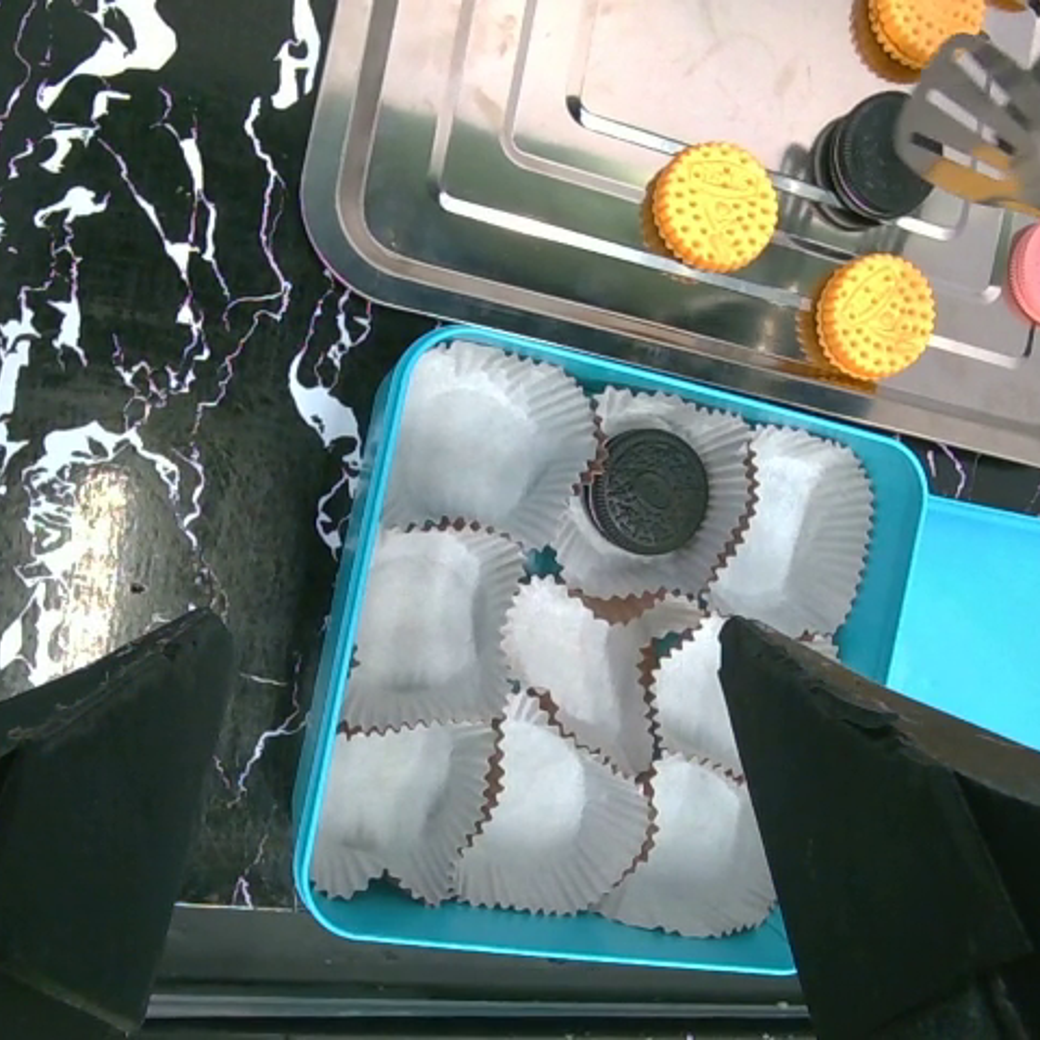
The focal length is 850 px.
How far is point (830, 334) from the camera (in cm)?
32.6
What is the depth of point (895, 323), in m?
0.33
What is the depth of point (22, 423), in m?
0.27
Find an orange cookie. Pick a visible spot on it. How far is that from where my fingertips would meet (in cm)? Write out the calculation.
Where the fingertips would meet: pixel (479, 637), depth ≈ 14.9 cm
Orange cookie: pixel (716, 196), depth ≈ 30.9 cm
Forward = object depth − fingertip depth = 30.9 − 14.9 = 16.0 cm
Right of the fingertips ≈ 8.5 cm
Down from the fingertips ≈ -14.1 cm
Straight-line distance = √(forward² + right² + down²) = √(16.0² + 8.5² + (-14.1)²) = 23.0 cm
